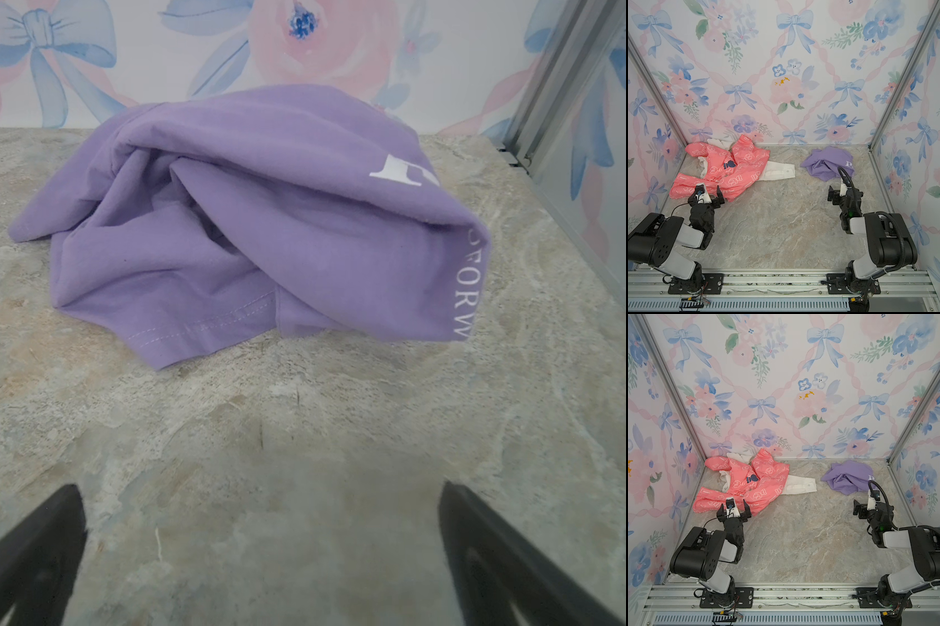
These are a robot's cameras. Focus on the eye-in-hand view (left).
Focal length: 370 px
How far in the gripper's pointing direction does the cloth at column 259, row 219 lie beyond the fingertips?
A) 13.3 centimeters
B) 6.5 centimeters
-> A) 13.3 centimeters
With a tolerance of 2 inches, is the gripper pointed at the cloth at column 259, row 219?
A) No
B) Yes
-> B) Yes
